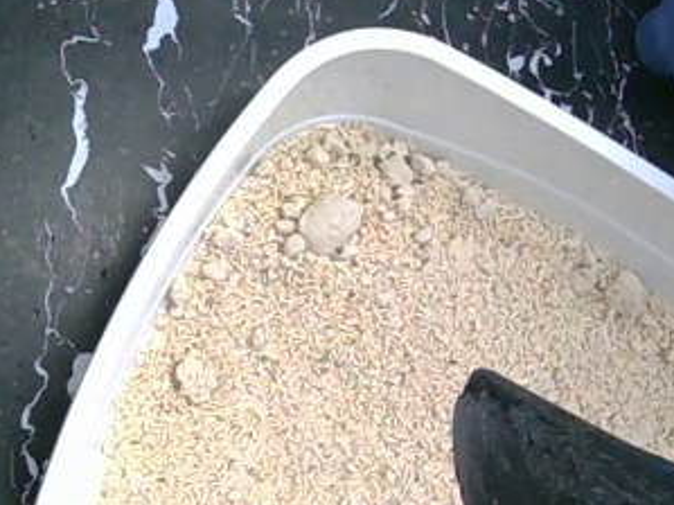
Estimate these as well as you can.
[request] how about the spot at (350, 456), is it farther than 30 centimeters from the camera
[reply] Yes
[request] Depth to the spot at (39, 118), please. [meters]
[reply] 0.413 meters
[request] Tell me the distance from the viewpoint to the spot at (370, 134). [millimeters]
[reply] 449 millimeters
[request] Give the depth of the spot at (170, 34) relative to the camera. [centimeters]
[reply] 43.7 centimeters
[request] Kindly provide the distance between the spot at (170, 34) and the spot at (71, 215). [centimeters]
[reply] 9.4 centimeters
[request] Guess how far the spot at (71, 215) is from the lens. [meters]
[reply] 0.413 meters
